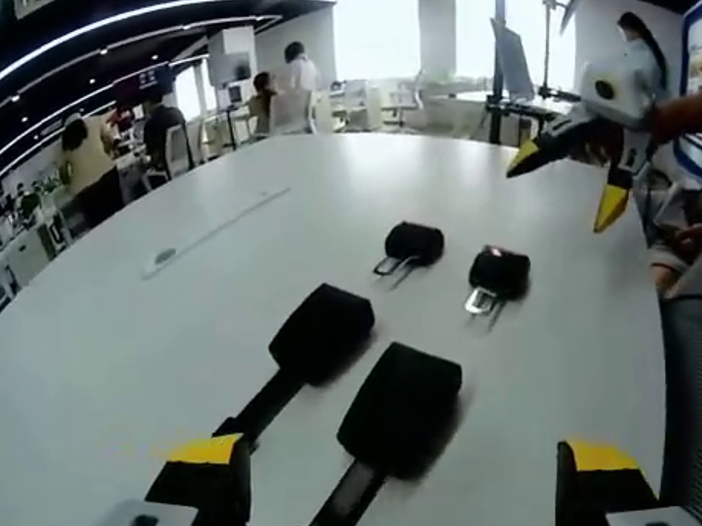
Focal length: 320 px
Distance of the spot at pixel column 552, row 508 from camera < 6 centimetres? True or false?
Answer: false
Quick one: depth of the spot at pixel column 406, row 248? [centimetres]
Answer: 31.5 centimetres
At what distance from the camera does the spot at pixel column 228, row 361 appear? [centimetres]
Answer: 24.4 centimetres
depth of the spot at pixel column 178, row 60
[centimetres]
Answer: 474.9 centimetres
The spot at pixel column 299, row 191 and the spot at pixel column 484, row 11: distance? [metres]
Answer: 4.083 metres
